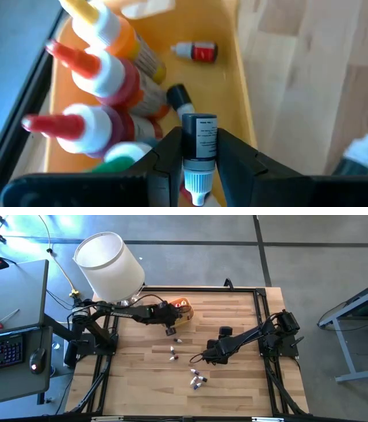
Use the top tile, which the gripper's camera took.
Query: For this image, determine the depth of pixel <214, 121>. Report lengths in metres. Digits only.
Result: 0.092
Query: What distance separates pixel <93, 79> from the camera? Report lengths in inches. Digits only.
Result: 4.3
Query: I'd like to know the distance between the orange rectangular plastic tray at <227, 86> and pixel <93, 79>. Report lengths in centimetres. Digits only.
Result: 12.1
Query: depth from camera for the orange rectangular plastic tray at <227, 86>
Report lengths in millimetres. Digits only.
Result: 183
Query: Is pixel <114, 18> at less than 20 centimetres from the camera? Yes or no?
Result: yes
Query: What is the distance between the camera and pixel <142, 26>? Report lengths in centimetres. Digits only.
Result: 17.3
